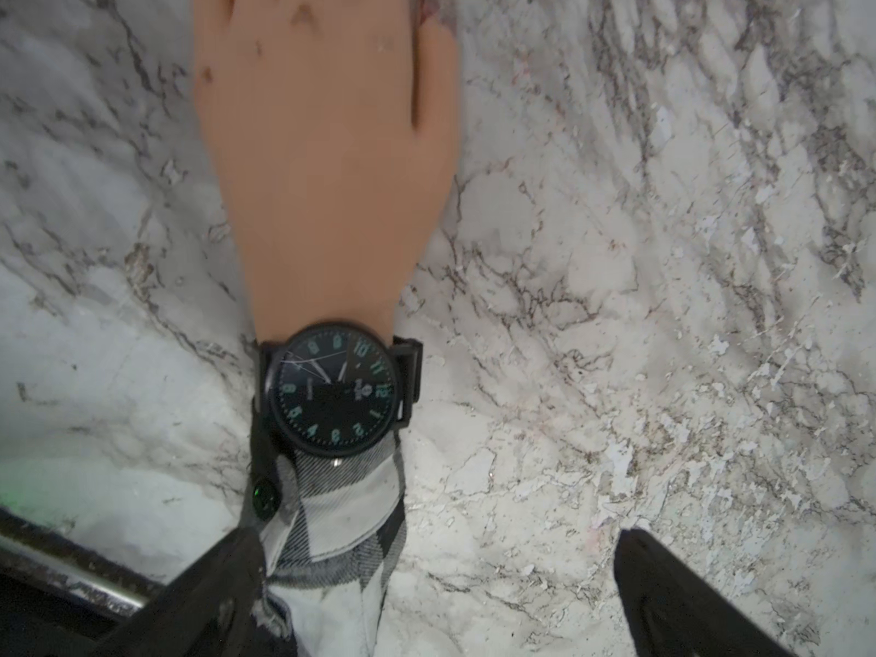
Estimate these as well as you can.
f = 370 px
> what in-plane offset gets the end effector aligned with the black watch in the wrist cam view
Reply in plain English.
Pointing the fingers straight at the black watch calls for a shift of 3.0 centimeters to the left and 2.2 centimeters up.
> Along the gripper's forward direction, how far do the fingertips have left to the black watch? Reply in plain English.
The forward offset of the black watch from the gripper's fingertips along the gripper's pointing direction is 3.6 centimeters.
